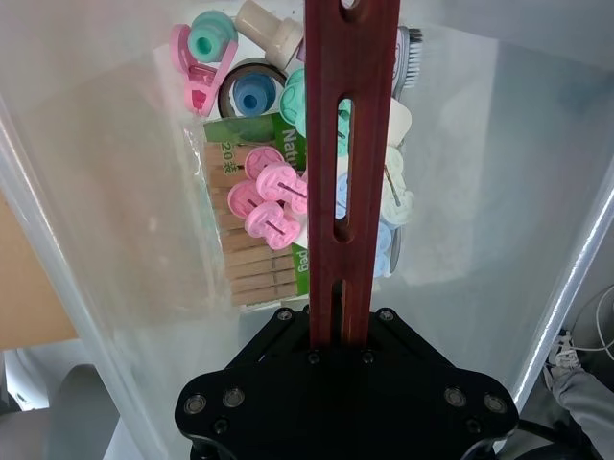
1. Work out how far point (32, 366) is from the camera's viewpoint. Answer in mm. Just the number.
589
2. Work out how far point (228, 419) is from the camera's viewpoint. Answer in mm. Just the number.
104
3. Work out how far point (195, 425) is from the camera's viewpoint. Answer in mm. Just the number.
102
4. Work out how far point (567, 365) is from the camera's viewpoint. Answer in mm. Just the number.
1307
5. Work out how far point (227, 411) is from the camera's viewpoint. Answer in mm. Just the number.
106
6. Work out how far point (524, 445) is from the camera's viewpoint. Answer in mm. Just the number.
1478
